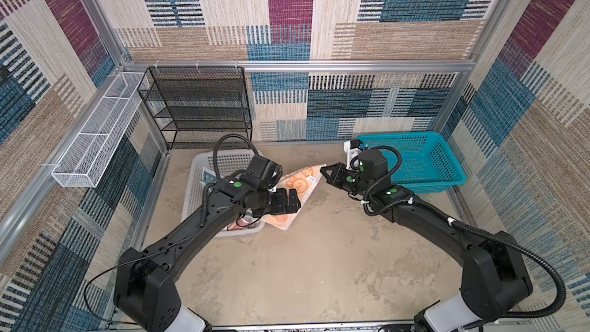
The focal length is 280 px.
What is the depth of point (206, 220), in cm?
50.9
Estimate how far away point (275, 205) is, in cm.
71.9
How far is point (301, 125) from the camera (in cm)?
120.6
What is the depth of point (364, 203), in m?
0.664
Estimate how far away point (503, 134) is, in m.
0.848
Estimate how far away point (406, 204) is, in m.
0.594
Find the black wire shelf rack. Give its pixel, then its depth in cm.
(209, 109), 113.0 cm
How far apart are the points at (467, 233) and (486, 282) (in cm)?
8.5
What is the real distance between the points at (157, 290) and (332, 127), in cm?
97.0
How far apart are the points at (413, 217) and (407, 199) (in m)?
0.044
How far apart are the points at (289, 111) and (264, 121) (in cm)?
11.7
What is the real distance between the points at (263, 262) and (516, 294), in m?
0.637
